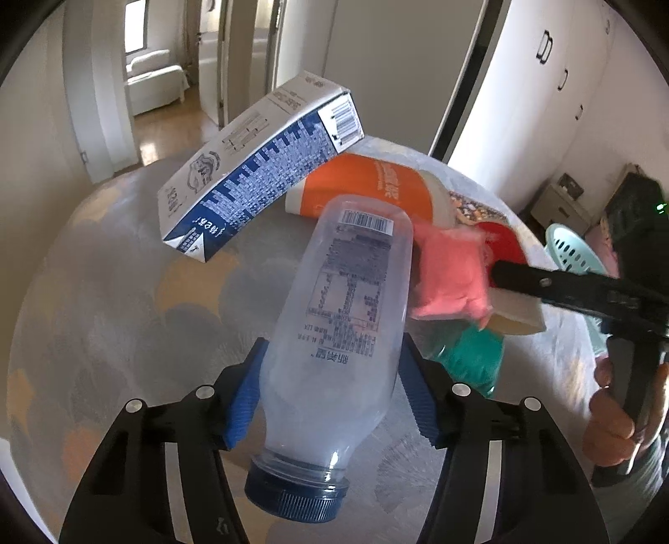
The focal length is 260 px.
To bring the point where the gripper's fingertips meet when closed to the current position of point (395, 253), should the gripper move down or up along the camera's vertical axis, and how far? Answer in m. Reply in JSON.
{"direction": "up", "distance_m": 0.046}

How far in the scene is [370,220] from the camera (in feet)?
0.43

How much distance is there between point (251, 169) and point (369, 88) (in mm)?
748

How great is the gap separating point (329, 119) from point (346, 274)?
7.8 centimetres

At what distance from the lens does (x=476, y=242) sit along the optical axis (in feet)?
0.48

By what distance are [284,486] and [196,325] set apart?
4.03 inches

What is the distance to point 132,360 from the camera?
112 mm

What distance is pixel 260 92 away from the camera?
2.585 feet

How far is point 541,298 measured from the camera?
12.4 cm

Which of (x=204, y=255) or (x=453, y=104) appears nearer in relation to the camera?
(x=204, y=255)

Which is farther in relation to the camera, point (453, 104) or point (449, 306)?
point (453, 104)

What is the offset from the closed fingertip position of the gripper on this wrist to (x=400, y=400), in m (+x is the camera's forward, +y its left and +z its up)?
(0.000, -0.038, -0.035)

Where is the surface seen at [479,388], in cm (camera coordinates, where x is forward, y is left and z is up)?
(12.6, -8.6, -6.6)

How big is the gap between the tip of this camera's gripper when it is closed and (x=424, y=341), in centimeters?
6.2

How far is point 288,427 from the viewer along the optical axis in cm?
8.3

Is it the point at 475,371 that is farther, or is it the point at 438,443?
the point at 475,371

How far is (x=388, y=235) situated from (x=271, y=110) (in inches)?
3.58

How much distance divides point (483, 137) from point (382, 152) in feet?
1.69

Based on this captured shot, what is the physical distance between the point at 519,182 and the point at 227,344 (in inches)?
63.65

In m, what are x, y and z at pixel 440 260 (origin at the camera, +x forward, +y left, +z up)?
(0.141, -0.062, 0.010)

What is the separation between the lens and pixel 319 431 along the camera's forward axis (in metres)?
0.08

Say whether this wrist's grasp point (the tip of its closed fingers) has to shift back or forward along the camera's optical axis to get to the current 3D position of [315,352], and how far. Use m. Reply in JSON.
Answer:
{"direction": "back", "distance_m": 0.036}

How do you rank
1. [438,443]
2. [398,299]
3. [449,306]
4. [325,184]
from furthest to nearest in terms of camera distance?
1. [325,184]
2. [449,306]
3. [398,299]
4. [438,443]

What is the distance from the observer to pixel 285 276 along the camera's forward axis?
0.16m

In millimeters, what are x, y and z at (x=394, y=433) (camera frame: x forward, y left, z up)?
(119, -33, -85)

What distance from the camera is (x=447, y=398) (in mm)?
71

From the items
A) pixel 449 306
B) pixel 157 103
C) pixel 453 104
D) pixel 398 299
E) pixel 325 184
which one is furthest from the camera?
pixel 157 103
